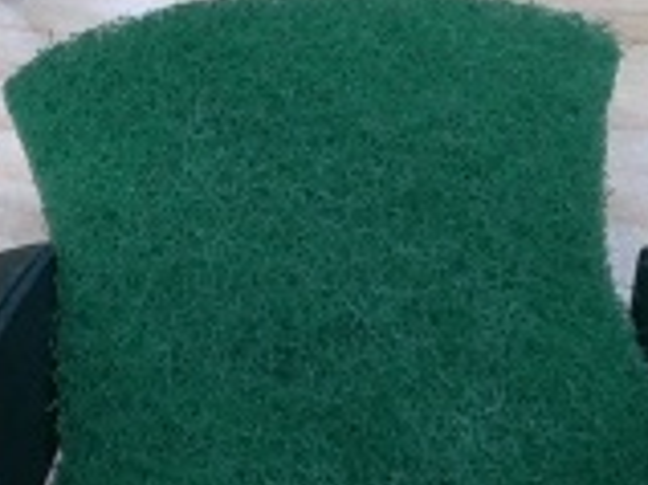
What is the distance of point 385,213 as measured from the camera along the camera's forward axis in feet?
0.305

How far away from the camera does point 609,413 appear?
8.6 cm

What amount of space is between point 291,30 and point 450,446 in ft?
0.169

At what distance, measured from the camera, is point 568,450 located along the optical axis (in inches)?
3.29

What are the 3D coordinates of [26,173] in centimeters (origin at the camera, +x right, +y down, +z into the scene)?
(-4.5, -1.0, 13.2)

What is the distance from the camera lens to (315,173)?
0.312ft

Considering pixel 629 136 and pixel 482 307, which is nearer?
pixel 482 307

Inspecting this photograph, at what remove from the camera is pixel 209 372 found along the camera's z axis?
86 mm

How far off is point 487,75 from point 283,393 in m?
0.043

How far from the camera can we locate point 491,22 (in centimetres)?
10.5

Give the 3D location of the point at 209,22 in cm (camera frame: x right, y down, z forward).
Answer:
(-1.4, -2.6, 10.5)

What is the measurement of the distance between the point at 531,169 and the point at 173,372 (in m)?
0.044

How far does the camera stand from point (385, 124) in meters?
0.098

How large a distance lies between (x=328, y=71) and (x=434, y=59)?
12 mm

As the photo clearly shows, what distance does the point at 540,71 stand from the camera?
0.337ft

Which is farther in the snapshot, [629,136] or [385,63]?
[629,136]

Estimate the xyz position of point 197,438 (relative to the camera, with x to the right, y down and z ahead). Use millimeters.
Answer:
(-12, 19, 83)

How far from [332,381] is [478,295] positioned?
0.68 inches

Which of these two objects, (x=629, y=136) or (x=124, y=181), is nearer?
(x=124, y=181)

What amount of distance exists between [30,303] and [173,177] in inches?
0.81

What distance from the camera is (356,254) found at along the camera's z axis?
91 mm
